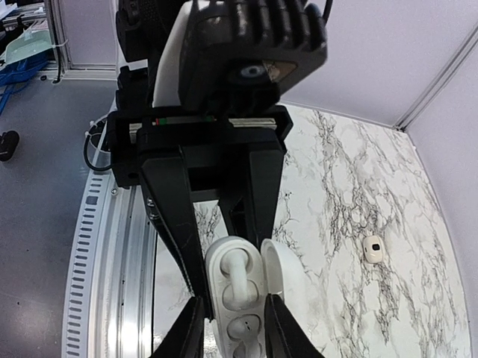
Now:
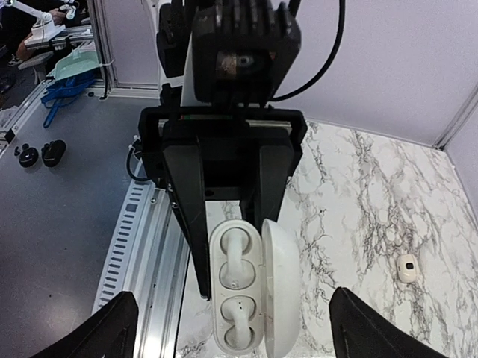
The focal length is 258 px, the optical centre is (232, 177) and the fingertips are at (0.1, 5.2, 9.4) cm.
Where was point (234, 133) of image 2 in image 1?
[220, 138]
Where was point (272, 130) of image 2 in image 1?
[260, 131]
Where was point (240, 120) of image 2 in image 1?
[224, 121]
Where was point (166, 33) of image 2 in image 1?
[127, 12]
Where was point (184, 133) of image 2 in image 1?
[164, 143]
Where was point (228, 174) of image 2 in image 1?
[205, 177]
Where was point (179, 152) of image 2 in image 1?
[161, 166]
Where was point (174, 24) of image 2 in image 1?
[138, 2]
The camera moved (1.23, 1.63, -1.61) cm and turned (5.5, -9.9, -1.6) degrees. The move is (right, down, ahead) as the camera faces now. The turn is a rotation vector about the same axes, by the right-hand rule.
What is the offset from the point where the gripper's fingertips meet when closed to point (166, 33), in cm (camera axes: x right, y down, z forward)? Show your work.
Match in image 1: (127, 12)
Lens distortion: too large to triangulate
Estimated depth ~ 23.0 cm
Right of the camera ~ -6.8 cm
Down from the camera ~ -14.8 cm
From the fingertips = (right, down, depth) - fingertips = (-6.8, -14.8, 23.0) - (0.1, 5.2, 9.4) = (-6.9, -20.0, 13.6) cm
Between the fingers? no
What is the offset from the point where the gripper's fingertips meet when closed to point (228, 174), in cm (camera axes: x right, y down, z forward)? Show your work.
Match in image 1: (205, 177)
Lens distortion: small
Without the rotation = (205, 177) rotated by (-5.5, 9.9, 1.6) degrees = (249, 202)
Parallax in y = 202 - 174 = 28 px
Pixels from centre = 202 - 177 = 25 px
Depth = (focal length * move down - pixels from centre * move ahead) / parallax = (258 * 1.63 - 25 * (-1.61)) / 28 = (420.54 - (-40.25)) / 28 = 460.79 / 28 = 16.5 cm
Right of the camera = (x - centre x) * depth / focal length = (228 - 232) * 16.5 / 258 = -0.3 cm
Down from the camera = (y - centre y) * depth / focal length = (174 - 177) * 16.5 / 258 = -0.2 cm
From the fingertips = (right, down, depth) - fingertips = (-0.3, -0.2, 16.5) - (0.1, 5.2, 9.4) = (-0.4, -5.4, 7.1) cm
Between the fingers? no
